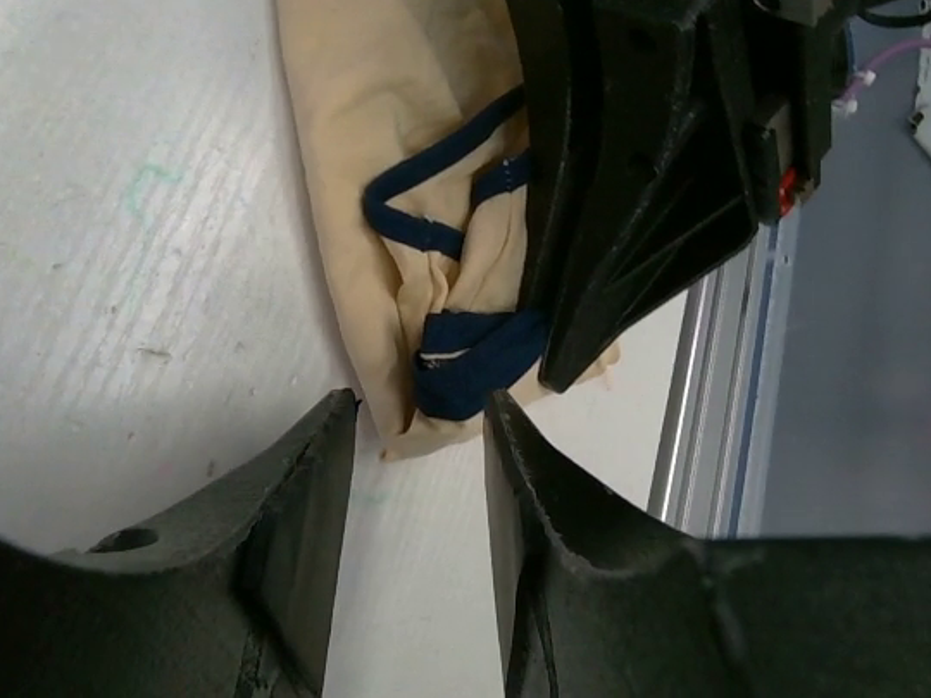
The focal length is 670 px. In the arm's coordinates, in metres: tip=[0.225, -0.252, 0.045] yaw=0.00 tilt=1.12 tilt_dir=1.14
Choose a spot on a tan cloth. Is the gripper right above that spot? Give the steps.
Tan cloth: pixel (397, 35)
Where the gripper would land: (331, 394)
Offset right in the image ~ 0.011 m
Offset up in the image ~ 0.099 m
Image right, in the arm's axes = (cos(yaw), sin(yaw)) = (cos(0.00), sin(0.00)) = (1.000, 0.000)
Image up, in the arm's axes = (-sin(yaw), cos(yaw)) = (0.000, 1.000)
Move = offset right * image right + offset up * image up = 0.011 * (1.000, 0.000) + 0.099 * (0.000, 1.000) = (0.011, 0.099) m
Goal = tip + move = (0.225, -0.252) + (0.011, 0.099) = (0.236, -0.153) m
Distance to move = sqrt(0.011**2 + 0.099**2) = 0.100 m
Lined up (within 0.02 m)? 0.100 >= 0.02, so no
